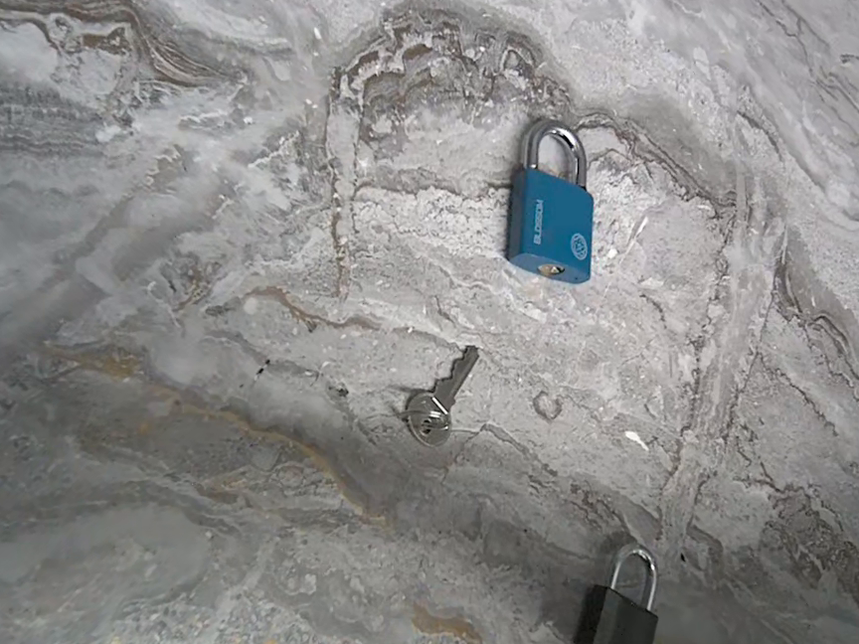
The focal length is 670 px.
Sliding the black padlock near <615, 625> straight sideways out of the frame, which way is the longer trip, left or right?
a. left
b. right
a. left

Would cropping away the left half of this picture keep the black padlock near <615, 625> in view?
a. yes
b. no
a. yes

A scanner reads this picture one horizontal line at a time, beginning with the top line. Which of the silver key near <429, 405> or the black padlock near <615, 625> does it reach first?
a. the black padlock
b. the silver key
b. the silver key

